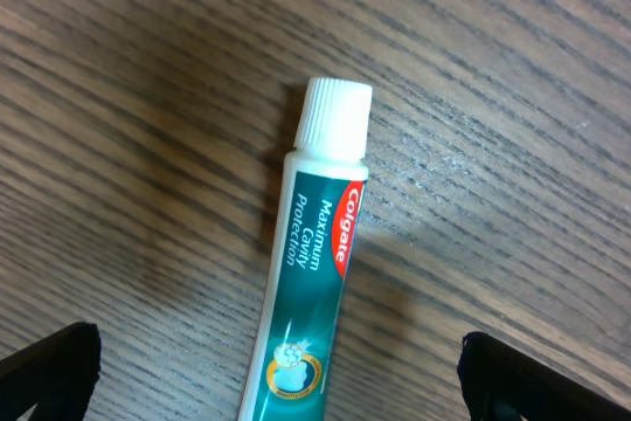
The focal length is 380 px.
how far left or right do the fingers have to go to be in line with the tube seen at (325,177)
[centimetres]
-> 1.2 cm right
What's the remaining forward stroke to the tube, in centimetres?
-> 1.3 cm
Up-down offset from the TCP line to the tube, per the wrist camera?
a: 4.0 cm down
b: 4.0 cm up
-> b
